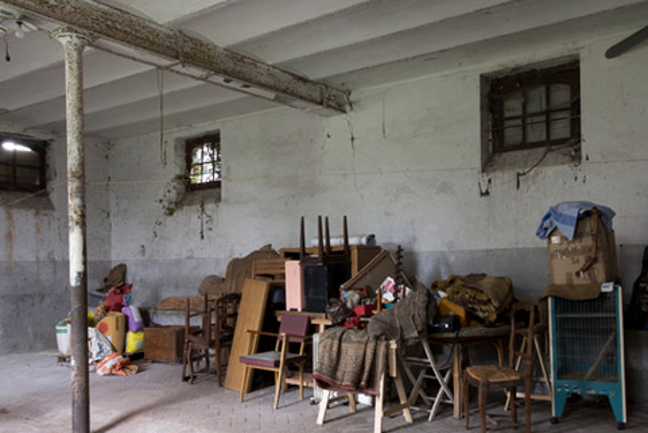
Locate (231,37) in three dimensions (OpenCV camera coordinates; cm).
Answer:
(-96, -186, 630)

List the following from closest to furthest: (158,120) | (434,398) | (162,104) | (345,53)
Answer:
(434,398), (345,53), (162,104), (158,120)

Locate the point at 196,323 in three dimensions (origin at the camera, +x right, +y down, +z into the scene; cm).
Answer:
(-211, 178, 959)

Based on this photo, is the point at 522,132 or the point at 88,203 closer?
the point at 522,132

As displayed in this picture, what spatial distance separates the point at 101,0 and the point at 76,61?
617 mm

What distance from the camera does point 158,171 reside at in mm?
10626

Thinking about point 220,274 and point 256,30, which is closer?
point 256,30

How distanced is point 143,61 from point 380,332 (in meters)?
3.62

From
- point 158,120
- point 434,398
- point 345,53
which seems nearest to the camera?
point 434,398

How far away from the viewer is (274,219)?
29.5 ft

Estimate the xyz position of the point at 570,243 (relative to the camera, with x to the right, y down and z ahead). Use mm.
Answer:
(2240, 245, 5072)

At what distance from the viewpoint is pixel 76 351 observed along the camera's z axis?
5113mm

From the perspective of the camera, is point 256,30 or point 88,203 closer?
point 256,30

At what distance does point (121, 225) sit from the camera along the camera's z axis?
36.7 ft

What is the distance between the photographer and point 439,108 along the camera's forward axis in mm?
7322

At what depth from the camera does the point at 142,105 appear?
9124mm

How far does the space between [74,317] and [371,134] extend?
448cm

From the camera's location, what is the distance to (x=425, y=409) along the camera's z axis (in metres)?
5.40

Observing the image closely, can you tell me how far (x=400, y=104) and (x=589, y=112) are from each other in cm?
241

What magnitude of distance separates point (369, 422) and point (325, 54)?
4.11 meters

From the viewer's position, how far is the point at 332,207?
8294mm

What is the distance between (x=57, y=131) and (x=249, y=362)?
6.87 metres

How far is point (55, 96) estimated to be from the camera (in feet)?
27.4
